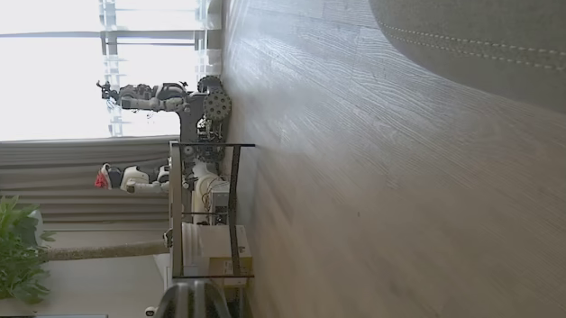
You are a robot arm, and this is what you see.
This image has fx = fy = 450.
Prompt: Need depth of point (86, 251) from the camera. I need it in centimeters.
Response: 311.0 cm from the camera.

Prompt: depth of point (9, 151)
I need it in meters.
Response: It's roughly 3.814 m from the lens.

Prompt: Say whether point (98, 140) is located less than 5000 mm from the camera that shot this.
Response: Yes.

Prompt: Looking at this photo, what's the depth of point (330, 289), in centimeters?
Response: Close to 144.0 cm.

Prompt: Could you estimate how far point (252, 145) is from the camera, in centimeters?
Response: Roughly 251.9 cm.

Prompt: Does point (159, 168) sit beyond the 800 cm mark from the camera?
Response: No.

